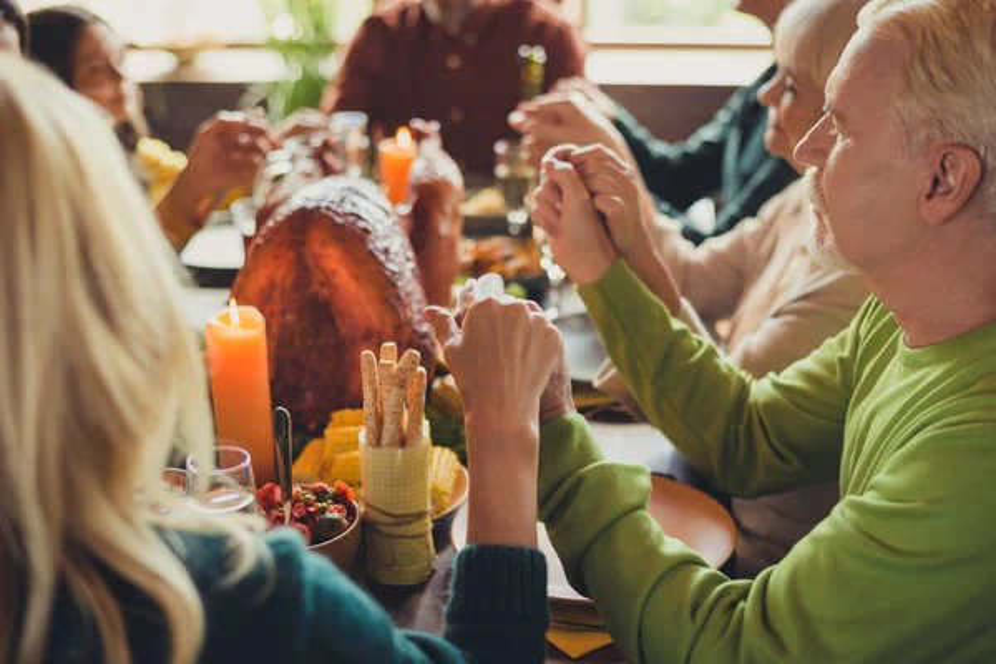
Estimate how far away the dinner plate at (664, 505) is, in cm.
125.4
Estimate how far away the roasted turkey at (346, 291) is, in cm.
139.9
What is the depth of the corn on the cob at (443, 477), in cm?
123.8
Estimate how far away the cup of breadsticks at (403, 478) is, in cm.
111.1
